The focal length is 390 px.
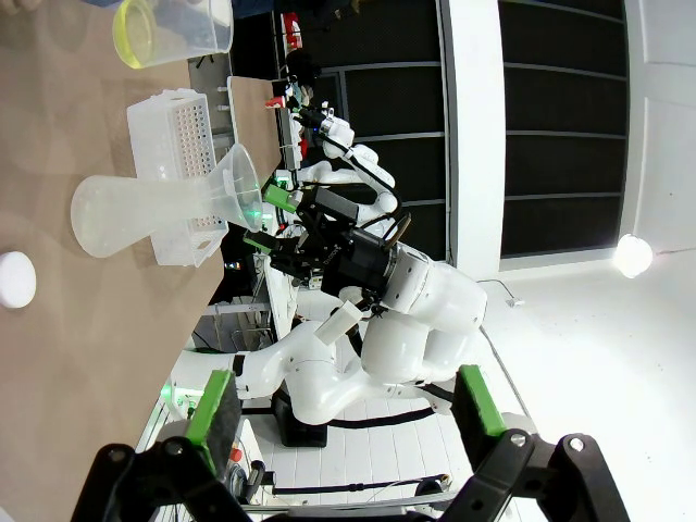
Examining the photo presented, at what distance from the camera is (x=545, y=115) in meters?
4.31

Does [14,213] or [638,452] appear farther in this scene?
[638,452]

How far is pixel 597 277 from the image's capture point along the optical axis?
15.648 ft

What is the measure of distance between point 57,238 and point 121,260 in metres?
0.14

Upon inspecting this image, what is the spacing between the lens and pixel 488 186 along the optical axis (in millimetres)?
4665

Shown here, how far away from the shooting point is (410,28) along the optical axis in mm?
4010

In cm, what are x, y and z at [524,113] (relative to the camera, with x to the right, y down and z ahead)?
(223.6, -192.6, 430.4)

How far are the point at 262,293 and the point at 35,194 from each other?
2.05 m

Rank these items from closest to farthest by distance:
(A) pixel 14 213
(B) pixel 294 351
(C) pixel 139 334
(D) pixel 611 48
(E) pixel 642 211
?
(A) pixel 14 213 → (C) pixel 139 334 → (B) pixel 294 351 → (D) pixel 611 48 → (E) pixel 642 211

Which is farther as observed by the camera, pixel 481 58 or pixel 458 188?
pixel 458 188

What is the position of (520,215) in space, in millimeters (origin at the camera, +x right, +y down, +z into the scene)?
(2349, -701, 4907)

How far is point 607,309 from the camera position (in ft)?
13.48

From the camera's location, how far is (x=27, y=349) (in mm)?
287

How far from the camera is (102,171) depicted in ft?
1.48

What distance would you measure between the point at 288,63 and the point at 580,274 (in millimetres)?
4646

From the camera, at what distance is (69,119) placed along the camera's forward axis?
1.203ft

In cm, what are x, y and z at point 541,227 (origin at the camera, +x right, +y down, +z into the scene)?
(271.2, -55.7, 498.6)

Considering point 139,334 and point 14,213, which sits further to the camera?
point 139,334

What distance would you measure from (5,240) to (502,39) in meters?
5.05

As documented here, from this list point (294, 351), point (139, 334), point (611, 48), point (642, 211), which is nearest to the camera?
point (139, 334)

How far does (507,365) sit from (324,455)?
1968 millimetres

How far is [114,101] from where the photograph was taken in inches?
18.62

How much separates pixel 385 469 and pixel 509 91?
431.4 centimetres
